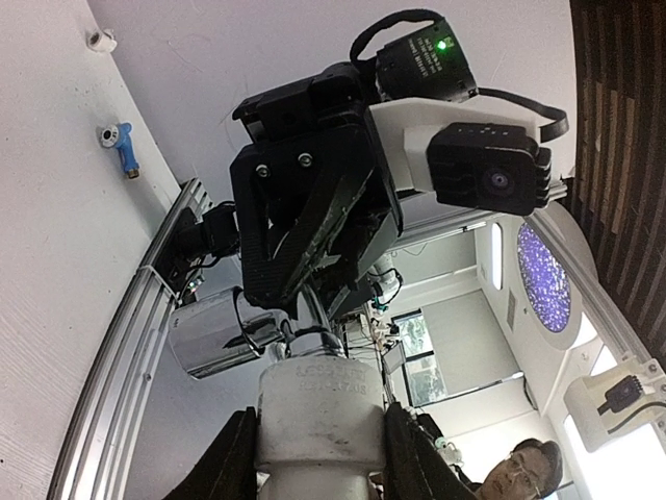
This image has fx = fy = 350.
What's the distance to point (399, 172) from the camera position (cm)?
17.4 centimetres
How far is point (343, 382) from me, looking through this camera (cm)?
8.8 centimetres
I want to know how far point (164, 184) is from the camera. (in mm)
673 millimetres
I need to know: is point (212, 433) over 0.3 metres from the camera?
Yes
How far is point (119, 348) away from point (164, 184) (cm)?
37.0 centimetres
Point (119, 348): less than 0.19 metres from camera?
No
